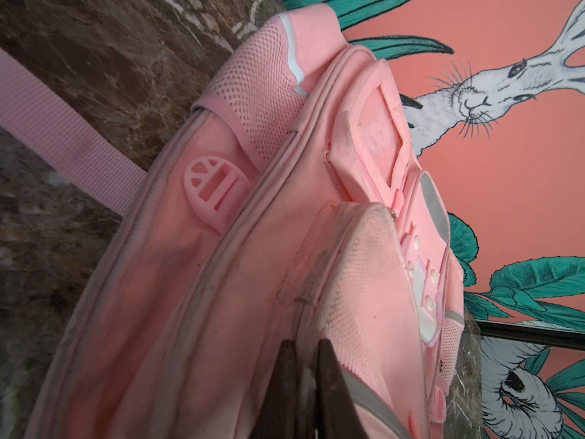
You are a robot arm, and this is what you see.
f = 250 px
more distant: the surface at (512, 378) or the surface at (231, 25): surface at (512, 378)
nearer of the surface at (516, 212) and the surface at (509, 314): surface at (516, 212)
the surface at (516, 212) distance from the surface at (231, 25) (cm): 47.2
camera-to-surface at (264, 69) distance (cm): 13.5
